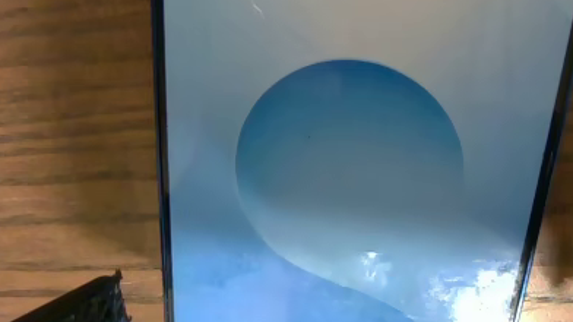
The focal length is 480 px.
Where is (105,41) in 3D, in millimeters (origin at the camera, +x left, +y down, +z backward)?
(35, -24, -100)

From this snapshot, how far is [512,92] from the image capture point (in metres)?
0.078

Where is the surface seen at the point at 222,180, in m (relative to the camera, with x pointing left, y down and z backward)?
(0.012, 0.004, -0.096)

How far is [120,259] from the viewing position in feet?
0.385

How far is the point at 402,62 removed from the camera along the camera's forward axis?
81mm

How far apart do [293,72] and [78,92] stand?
1.89 inches

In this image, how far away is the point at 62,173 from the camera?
0.369ft

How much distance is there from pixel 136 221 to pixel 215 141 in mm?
33

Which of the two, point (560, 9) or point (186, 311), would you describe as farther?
point (186, 311)

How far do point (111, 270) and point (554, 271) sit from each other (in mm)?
101

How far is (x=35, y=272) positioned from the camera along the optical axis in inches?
4.85

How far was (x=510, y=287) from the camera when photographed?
0.302 ft

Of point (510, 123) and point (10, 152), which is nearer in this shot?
point (510, 123)

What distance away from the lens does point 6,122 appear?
0.111 meters

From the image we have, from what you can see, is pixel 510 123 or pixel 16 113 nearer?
pixel 510 123

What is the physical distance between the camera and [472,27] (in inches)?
3.00

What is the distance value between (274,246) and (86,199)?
4.5 centimetres

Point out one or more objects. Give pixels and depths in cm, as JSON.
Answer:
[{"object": "phone", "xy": [363, 141], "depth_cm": 8.7}, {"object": "table", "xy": [5, 97], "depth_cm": 10.9}]
